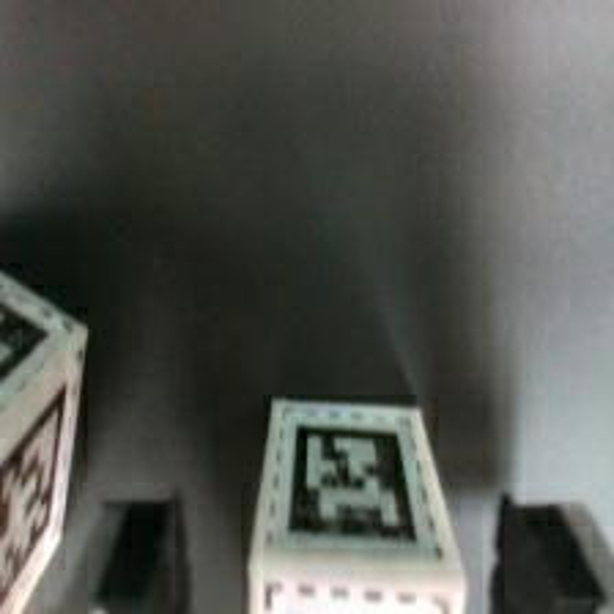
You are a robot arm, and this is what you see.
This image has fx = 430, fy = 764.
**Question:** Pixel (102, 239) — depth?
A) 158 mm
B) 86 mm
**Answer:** B

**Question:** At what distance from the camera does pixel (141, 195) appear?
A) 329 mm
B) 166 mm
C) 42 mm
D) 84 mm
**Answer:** D

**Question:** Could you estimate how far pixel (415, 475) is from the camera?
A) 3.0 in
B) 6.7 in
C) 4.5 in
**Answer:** A

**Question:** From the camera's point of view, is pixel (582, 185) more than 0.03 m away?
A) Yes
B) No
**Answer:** A

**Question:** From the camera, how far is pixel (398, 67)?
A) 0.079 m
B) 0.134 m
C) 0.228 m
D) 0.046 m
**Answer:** A

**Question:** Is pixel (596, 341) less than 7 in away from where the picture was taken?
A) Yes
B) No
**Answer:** A

